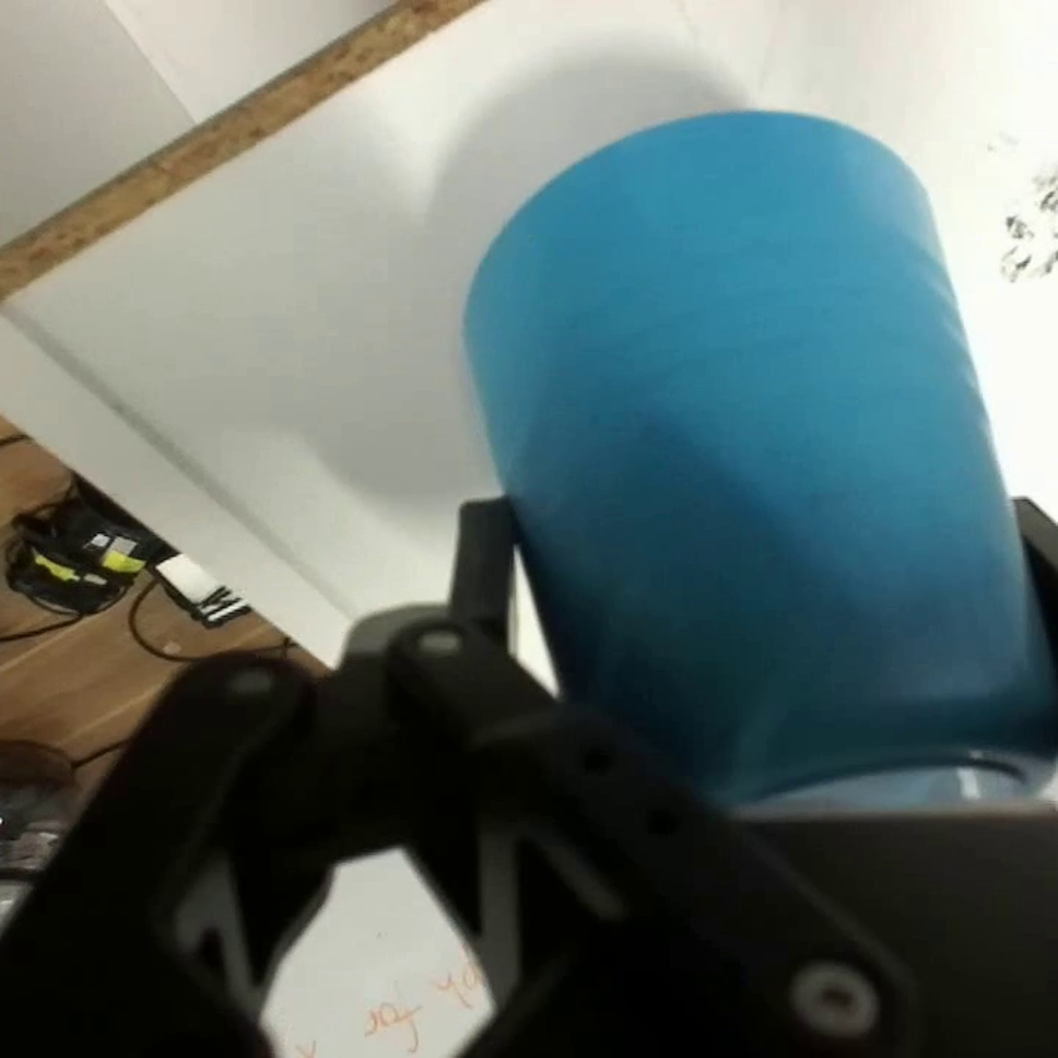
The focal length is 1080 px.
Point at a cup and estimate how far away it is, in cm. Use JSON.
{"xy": [739, 398], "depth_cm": 13.2}
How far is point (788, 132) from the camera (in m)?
0.149
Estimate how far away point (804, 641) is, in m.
0.122
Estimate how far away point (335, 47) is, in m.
0.170
